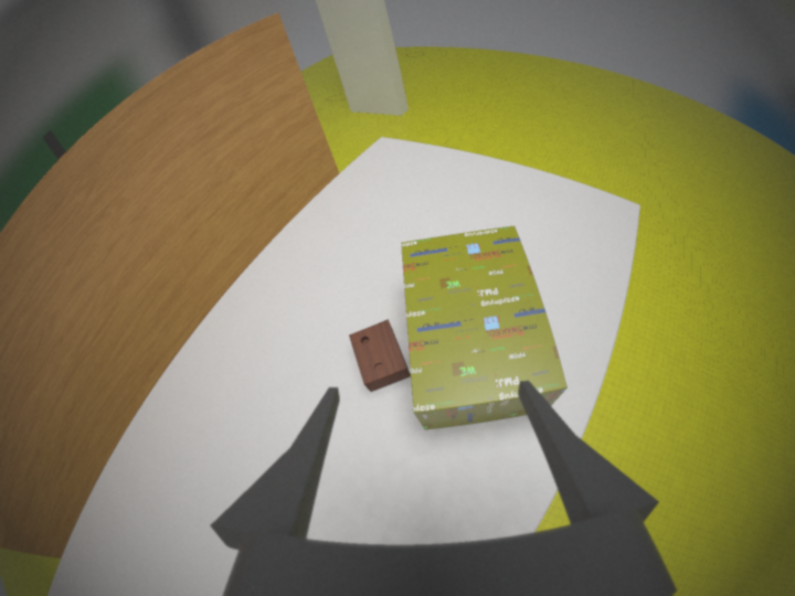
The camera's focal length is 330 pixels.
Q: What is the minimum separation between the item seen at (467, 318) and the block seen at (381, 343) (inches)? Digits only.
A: 0.4
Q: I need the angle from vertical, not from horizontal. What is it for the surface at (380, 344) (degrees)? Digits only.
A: 90
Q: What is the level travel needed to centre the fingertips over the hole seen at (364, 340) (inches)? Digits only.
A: 5.8
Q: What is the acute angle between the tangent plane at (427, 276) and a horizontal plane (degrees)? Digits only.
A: 0
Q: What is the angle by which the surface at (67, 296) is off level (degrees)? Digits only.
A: 90
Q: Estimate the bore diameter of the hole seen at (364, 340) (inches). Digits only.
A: 0.4
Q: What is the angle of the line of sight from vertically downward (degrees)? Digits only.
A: 35
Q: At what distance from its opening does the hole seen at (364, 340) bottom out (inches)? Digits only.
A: 0.3
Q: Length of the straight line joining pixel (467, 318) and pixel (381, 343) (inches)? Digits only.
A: 4.4
